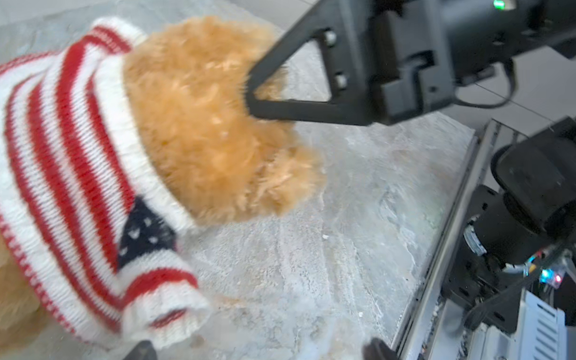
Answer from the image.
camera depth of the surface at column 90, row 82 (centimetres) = 15
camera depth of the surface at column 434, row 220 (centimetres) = 42
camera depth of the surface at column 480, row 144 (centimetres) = 57
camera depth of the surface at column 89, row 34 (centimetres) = 17
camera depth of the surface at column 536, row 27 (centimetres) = 16
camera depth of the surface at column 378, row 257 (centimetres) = 36
